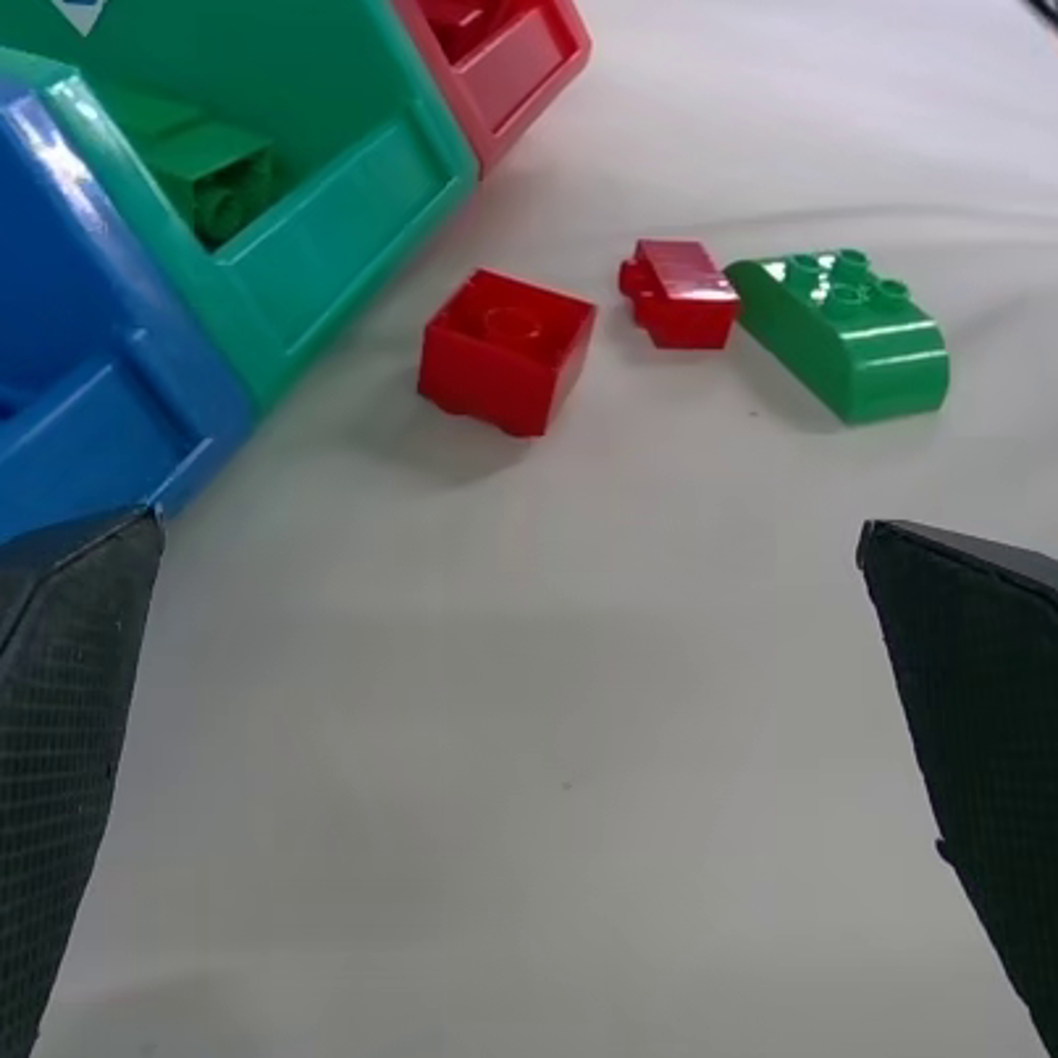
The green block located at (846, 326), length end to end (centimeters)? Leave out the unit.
5.7
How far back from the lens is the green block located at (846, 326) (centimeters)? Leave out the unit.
25.9
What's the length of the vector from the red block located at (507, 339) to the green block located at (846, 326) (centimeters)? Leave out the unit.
9.1
